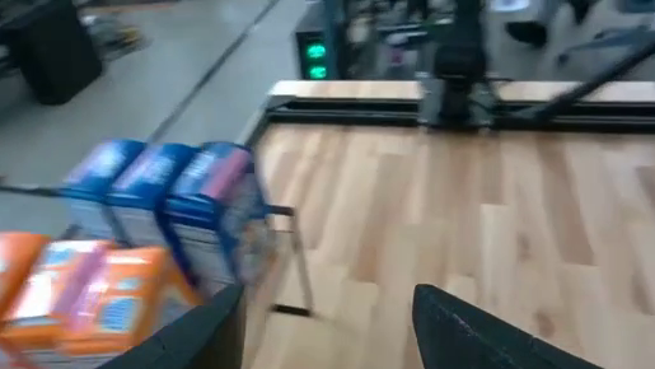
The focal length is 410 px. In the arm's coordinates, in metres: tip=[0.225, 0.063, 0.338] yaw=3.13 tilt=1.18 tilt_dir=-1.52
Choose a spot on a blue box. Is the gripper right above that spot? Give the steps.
Blue box: at (216, 204)
Going straight down, the gripper lands: below the image
Offset right in the image ≈ -0.079 m
Offset up in the image ≈ 0.154 m
Image right, in the arm's axes = (cos(yaw), sin(yaw)) = (cos(3.13), sin(3.13)) = (-1.000, 0.012)
Image up, in the arm's axes = (-sin(yaw), cos(yaw)) = (-0.012, -1.000)
Move = offset right × image right + offset up × image up = -0.079 × (-1.000, 0.012) + 0.154 × (-0.012, -1.000) = (0.077, -0.155) m
Goal = tip + move = (0.225, 0.063) + (0.077, -0.155) = (0.302, -0.092) m
Length of the move = √(0.077² + (-0.155)²) = 0.173 m
Lined up (within 0.02 m)? 0.173 ≥ 0.02, so no
